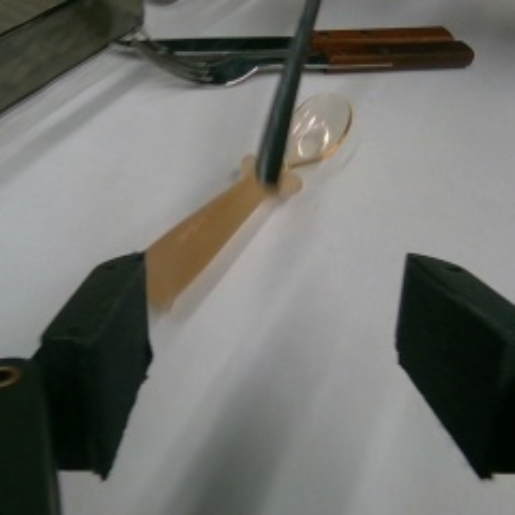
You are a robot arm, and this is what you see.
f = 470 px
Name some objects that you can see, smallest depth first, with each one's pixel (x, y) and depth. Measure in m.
tan plastic spoon: [320, 125], 0.224 m
metal fork: [230, 69], 0.237 m

